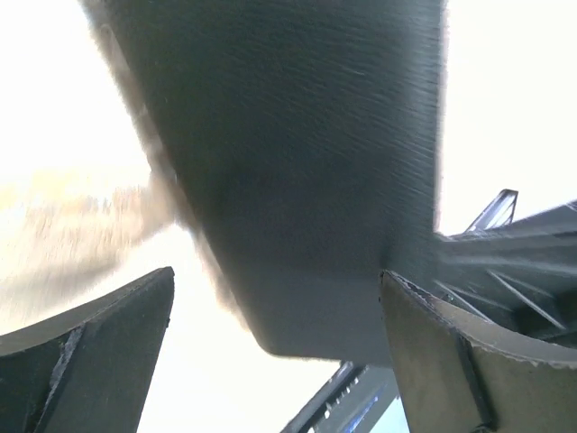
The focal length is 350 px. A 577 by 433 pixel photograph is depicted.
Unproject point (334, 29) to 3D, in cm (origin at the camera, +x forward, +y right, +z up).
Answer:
(10.7, 1.2, 5.8)

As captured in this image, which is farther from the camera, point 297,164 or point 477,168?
point 477,168

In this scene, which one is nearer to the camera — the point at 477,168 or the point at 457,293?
the point at 457,293

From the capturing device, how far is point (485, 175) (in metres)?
0.493

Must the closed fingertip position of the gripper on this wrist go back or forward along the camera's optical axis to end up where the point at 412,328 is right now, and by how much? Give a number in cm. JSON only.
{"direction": "back", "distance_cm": 4.2}

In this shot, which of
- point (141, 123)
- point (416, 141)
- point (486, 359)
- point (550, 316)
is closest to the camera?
point (486, 359)

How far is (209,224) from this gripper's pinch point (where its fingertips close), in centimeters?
4.4

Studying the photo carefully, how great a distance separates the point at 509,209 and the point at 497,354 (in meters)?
0.673

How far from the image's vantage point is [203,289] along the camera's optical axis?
0.191 m

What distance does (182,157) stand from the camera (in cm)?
14.9

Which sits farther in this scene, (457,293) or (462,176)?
(462,176)

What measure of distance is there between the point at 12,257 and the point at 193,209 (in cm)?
7.1

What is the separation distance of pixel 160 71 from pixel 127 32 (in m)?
0.016

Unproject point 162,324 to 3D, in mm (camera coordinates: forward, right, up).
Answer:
(134, -51, -40)

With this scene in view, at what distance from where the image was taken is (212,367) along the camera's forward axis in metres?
0.214

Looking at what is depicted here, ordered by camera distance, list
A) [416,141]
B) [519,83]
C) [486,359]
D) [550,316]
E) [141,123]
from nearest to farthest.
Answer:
[486,359]
[416,141]
[141,123]
[550,316]
[519,83]

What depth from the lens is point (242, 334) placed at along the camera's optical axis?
0.735ft

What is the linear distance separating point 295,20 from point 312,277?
110 mm

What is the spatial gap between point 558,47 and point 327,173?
0.556 metres

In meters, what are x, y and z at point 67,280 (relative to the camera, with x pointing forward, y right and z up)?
(0.140, -0.091, -0.025)

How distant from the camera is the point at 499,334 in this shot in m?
0.080

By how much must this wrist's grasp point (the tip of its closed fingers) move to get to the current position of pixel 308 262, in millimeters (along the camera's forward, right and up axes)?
(18, 15, 4)

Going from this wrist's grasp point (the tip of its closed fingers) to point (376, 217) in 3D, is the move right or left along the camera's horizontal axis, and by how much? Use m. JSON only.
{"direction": "right", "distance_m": 0.041}

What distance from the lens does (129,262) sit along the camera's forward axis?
15.6cm

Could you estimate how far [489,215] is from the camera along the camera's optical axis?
56.3cm

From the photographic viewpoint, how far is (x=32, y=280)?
0.430 feet

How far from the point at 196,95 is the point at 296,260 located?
0.276 feet
